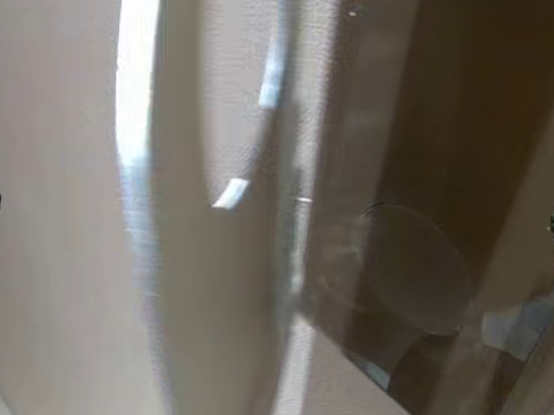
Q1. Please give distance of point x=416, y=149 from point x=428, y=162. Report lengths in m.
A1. 0.004 meters

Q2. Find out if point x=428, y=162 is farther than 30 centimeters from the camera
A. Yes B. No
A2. B

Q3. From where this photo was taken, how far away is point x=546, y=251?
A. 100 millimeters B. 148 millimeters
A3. B

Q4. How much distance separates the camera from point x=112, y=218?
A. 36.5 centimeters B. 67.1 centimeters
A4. A

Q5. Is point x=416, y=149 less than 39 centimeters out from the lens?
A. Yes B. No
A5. A

